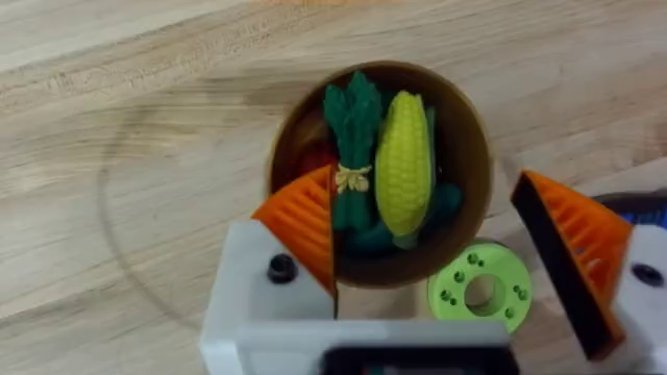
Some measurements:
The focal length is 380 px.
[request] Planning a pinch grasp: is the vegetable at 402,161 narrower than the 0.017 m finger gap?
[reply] No.
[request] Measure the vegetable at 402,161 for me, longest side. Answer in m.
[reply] Approximately 0.11 m.
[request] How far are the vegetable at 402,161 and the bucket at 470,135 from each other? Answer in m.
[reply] Approximately 0.06 m.
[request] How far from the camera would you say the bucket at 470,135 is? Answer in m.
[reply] Approximately 0.26 m.
